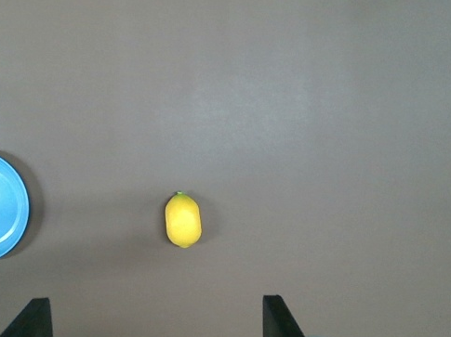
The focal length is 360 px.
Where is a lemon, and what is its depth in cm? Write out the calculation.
Pixel: (183, 220)
Edges: (181, 191), (184, 247)
Apparent size = sqrt((184 - 181)^2 + (247 - 191)^2) = 56 px
Physical size: about 9.1 cm
Depth = focal length * physical size / apparent size = 360 * 9.1 / 56 = 58.5 cm
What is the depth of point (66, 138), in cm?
62.6
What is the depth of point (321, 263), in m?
0.630
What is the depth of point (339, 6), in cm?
60.9
